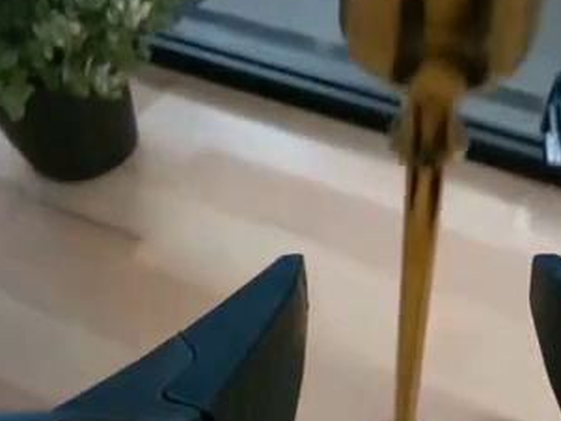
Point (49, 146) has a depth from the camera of 0.350 meters.
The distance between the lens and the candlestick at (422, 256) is 0.104 meters.
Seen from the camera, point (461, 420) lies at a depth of 0.251 meters.
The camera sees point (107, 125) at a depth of 0.353 meters.
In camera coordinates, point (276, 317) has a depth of 0.082 meters.
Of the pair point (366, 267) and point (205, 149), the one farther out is point (205, 149).
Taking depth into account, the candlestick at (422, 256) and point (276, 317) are 0.034 meters apart.
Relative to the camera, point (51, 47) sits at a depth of 0.255 meters.
